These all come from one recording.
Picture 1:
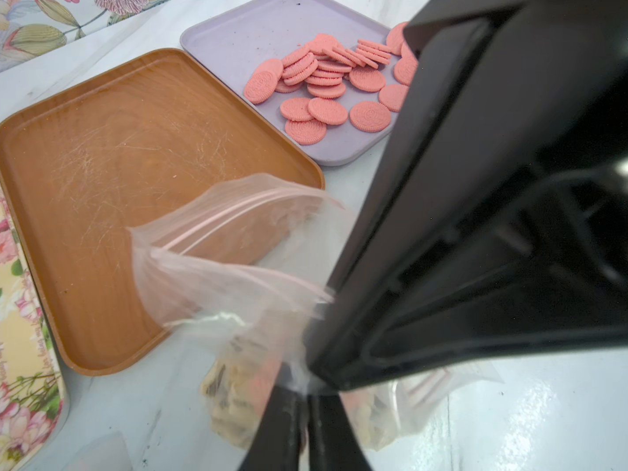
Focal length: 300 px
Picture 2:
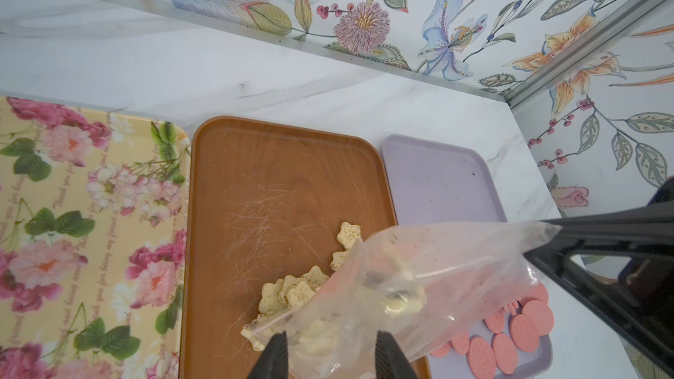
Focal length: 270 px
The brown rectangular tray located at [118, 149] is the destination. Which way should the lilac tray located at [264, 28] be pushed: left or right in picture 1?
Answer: Left.
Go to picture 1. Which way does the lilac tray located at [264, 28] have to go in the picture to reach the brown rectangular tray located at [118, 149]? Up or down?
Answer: Down.
